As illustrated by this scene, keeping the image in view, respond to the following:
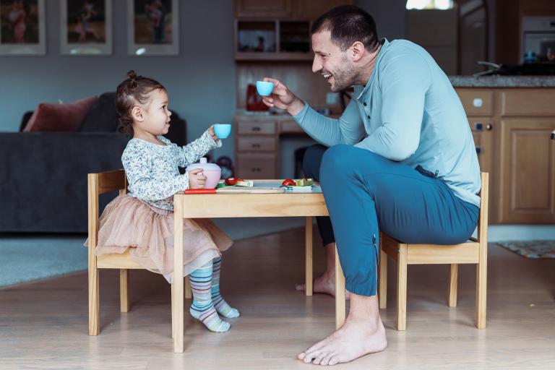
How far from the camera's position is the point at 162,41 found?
620 cm

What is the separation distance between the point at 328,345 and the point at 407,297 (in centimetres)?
76

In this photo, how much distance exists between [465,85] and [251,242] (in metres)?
1.51

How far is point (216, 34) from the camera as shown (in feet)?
20.6

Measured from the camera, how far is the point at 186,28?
20.5ft

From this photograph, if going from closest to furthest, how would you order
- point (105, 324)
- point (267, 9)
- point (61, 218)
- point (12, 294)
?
point (105, 324) < point (12, 294) < point (61, 218) < point (267, 9)

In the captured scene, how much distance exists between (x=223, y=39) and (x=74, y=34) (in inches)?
58.6

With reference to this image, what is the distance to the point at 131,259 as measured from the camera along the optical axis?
1833 mm

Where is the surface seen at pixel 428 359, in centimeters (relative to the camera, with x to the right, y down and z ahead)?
(41, 47, 165)

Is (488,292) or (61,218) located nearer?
(488,292)

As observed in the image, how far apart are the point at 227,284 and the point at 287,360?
94 centimetres

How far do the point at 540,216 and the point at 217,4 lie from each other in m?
3.95

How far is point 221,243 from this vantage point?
208 cm

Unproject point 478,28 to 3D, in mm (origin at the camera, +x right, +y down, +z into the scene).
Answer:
(2501, -1951, 7664)

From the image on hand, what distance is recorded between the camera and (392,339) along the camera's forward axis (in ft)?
5.99

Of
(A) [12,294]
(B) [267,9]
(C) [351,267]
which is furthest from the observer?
(B) [267,9]

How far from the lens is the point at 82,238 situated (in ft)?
12.2

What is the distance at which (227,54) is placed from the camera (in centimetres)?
630

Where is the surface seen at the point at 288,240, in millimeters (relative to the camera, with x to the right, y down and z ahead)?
(67, 333, 3703)

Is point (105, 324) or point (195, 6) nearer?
point (105, 324)

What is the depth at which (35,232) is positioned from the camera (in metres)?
3.82

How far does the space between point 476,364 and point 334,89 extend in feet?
3.00
